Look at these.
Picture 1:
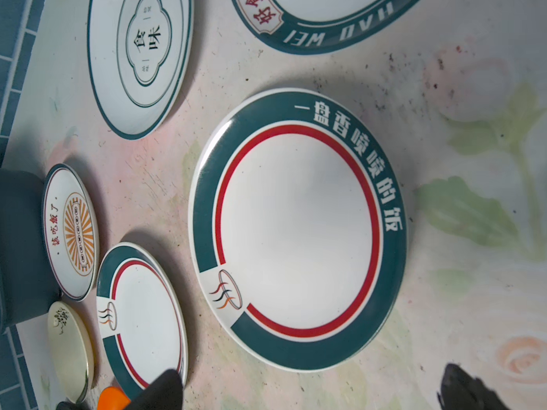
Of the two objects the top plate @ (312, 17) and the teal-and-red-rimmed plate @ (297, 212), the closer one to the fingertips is the teal-and-red-rimmed plate.
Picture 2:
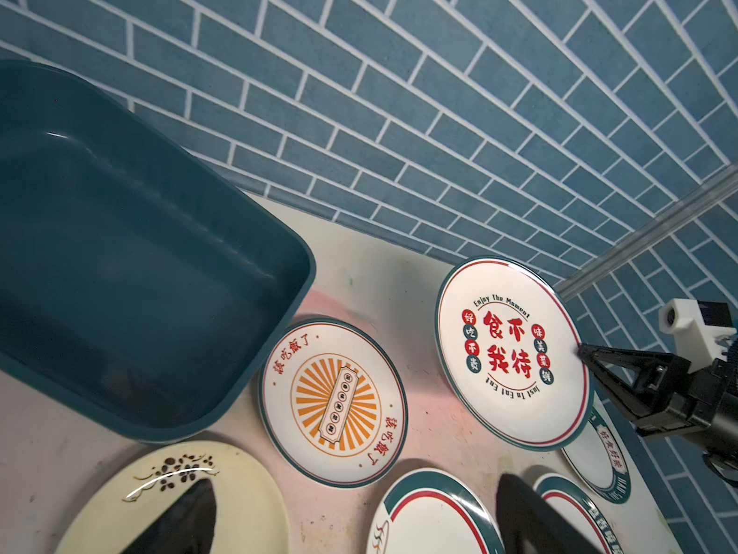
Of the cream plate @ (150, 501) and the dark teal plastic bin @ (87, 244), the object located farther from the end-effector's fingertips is the dark teal plastic bin.
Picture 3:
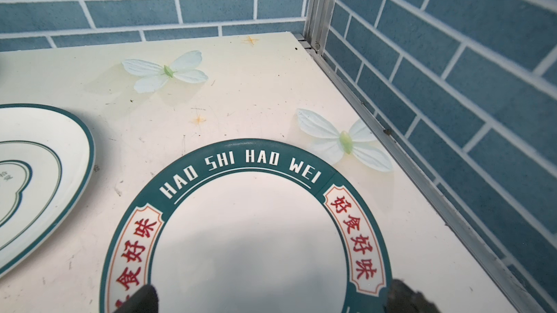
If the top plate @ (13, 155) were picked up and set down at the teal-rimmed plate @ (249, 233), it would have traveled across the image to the right.
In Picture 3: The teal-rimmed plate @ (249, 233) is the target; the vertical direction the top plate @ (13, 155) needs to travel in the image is down.
